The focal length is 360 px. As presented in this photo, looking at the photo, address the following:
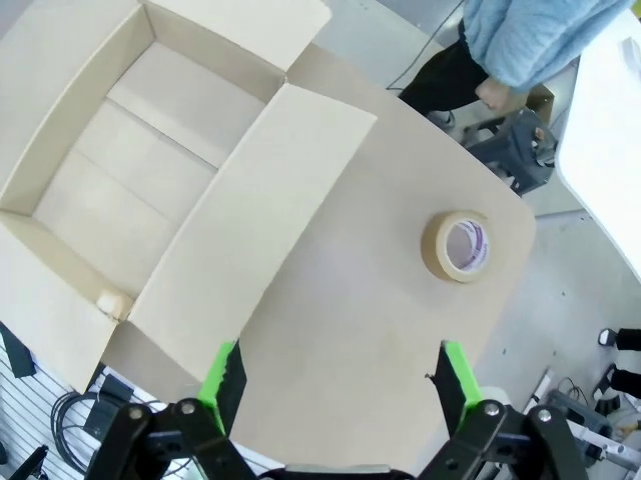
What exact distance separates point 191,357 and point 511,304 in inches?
65.93

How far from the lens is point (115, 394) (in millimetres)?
564

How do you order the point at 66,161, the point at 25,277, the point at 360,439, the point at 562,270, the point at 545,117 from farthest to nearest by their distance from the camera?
the point at 562,270
the point at 545,117
the point at 360,439
the point at 66,161
the point at 25,277

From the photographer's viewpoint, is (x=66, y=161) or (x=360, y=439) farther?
(x=360, y=439)

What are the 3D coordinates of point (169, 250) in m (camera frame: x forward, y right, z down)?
(0.377, -0.169, 0.005)

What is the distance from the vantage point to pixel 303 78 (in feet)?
1.686

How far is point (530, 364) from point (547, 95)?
144.8 cm

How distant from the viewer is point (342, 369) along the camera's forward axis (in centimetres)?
51.1

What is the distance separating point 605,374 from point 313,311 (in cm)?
247.7

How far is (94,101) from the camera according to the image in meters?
0.429

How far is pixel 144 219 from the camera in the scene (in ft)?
1.522

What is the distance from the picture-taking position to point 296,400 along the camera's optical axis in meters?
0.497

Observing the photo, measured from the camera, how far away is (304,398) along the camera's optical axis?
499 millimetres

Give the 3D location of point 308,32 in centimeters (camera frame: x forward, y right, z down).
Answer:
(39.7, -1.4, -27.1)

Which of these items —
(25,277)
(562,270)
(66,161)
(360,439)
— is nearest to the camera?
(25,277)

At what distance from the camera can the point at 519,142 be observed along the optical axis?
116.5 cm

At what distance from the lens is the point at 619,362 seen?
5.962 ft

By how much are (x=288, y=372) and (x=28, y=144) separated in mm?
487

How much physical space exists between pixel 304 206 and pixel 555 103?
1852mm

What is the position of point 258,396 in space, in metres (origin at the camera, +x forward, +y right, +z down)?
(0.487, -0.090, 0.221)

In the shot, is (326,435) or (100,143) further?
(326,435)

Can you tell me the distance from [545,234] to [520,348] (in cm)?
62.3
